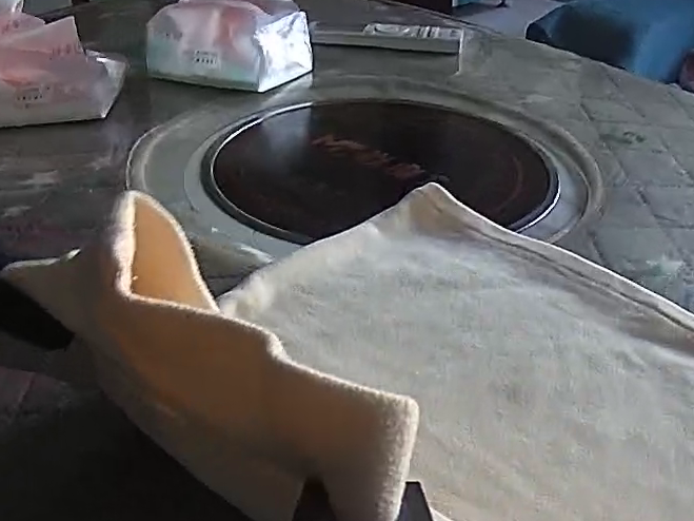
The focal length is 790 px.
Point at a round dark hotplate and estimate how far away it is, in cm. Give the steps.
Location: (303, 173)
Edge pixels: (204, 178), (547, 158)
Span in pixels = √((547 − 204)² + (178 − 158)²) = 344 px
True span ≈ 24.3 cm
Distance from the camera = focal length × true span / span in pixels = 790 × 24.3 / 344 = 55.8 cm
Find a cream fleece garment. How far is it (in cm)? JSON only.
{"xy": [596, 421], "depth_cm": 31.8}
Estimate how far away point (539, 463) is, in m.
0.297
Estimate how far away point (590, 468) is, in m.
0.295
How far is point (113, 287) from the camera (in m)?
0.181
